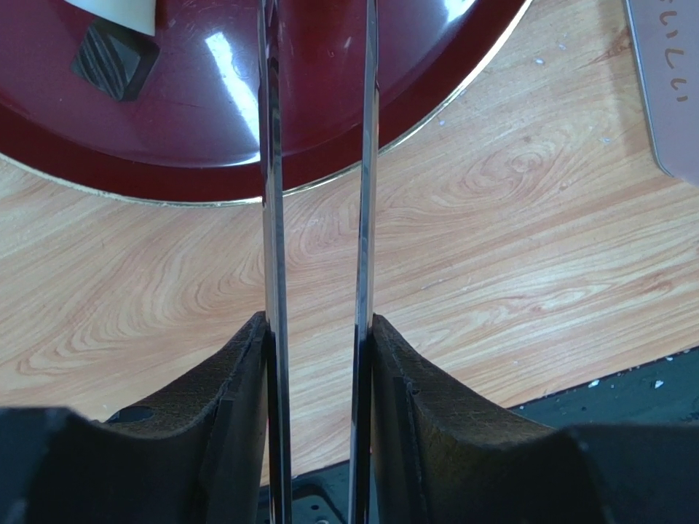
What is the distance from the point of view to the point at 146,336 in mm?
277

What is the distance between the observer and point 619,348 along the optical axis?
0.306 m

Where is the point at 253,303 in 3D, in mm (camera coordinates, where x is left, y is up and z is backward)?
(56, -24, -270)

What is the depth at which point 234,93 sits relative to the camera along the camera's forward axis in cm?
21.1

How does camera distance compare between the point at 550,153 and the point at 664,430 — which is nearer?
the point at 664,430

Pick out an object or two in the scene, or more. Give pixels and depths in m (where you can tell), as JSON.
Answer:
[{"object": "dark cube", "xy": [116, 60], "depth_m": 0.184}, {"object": "tong blades", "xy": [272, 163]}]

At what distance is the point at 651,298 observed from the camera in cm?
28.8

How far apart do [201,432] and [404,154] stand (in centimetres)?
19.3

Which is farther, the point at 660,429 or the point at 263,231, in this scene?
the point at 263,231

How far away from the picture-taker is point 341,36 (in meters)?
0.202

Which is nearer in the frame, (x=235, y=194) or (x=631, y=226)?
(x=235, y=194)

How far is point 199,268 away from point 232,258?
0.020 m

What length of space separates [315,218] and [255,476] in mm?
155

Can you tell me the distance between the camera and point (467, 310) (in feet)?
0.928

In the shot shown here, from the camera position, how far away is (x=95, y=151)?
216 mm

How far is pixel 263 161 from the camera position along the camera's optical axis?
8.51 inches

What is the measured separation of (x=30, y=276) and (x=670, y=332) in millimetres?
381

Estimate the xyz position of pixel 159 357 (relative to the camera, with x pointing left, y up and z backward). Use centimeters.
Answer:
(11.8, -5.9, -28.5)
